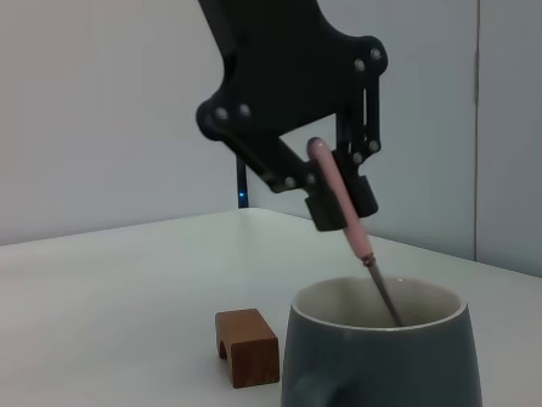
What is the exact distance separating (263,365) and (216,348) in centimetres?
7.5

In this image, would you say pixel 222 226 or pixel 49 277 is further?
pixel 222 226

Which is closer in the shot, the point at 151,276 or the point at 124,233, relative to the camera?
the point at 151,276

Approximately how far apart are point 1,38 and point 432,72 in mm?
466

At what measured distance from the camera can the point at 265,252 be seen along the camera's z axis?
78.4cm

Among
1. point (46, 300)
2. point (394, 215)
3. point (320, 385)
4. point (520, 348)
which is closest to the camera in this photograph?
point (320, 385)

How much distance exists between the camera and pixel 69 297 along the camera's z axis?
2.133ft

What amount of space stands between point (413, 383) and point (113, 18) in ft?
2.313

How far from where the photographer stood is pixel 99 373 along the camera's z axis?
483mm

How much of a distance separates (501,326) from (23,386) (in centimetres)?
33.2

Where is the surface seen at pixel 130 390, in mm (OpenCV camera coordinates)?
(-86, 115, 455)

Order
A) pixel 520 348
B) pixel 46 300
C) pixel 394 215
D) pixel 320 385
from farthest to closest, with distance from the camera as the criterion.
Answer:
pixel 394 215
pixel 46 300
pixel 520 348
pixel 320 385

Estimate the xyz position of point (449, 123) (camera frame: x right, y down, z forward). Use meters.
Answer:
(0.175, -0.079, 0.720)

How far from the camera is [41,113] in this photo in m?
0.864

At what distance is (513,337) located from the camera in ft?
1.697

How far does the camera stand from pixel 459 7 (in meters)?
0.689

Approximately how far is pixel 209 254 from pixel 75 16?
0.323m

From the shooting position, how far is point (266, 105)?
1.000ft

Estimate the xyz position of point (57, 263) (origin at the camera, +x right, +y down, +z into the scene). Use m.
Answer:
(-0.218, 0.061, 0.767)

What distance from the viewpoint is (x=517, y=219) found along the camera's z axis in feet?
2.200

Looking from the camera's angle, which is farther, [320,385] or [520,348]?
[520,348]

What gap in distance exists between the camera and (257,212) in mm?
1005

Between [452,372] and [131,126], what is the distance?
2.261 feet
